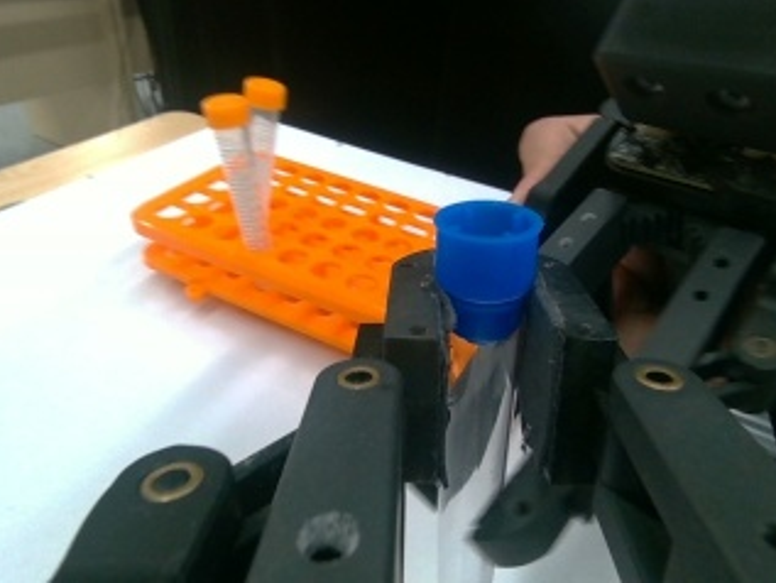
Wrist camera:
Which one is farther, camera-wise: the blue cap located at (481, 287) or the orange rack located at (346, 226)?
the orange rack
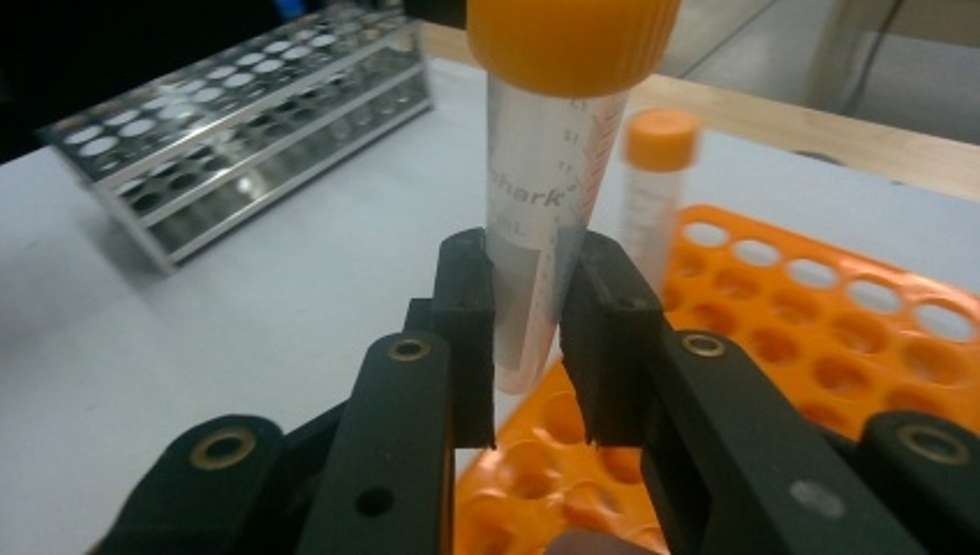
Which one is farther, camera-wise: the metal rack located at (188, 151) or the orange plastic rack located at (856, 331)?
the metal rack
